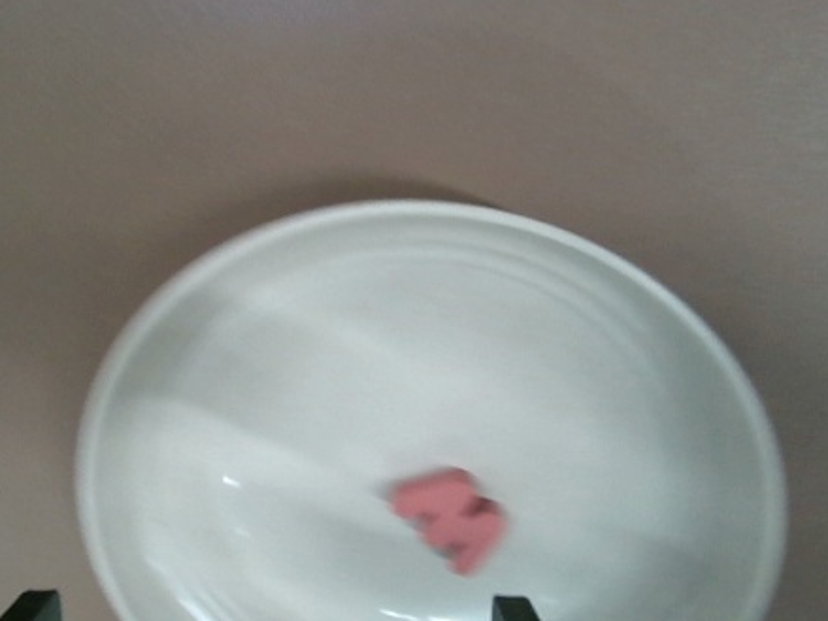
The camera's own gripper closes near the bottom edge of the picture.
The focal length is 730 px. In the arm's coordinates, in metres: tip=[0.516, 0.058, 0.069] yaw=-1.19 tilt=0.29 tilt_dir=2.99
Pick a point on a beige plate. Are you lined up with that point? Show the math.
Beige plate: pixel (289, 380)
Going straight down, the gripper lands at: (326, 460)
Error right in the picture ≈ -0.011 m
Error up in the picture ≈ 0.027 m
Picture right, in the arm's axes = (cos(yaw), sin(yaw)) = (cos(-1.19), sin(-1.19)) = (0.372, -0.928)
Picture up, in the arm's axes = (-sin(yaw), cos(yaw)) = (0.928, 0.372)
Move = error right × picture right + error up × picture up = -0.011 × (0.372, -0.928) + 0.027 × (0.928, 0.372) = (0.021, 0.020) m
New position = tip + move = (0.516, 0.058) + (0.021, 0.020) = (0.537, 0.078) m
Length of the move = √(0.021² + 0.020²) = 0.029 m
Lined up (within 0.02 m)? 0.029 ≥ 0.02, so no
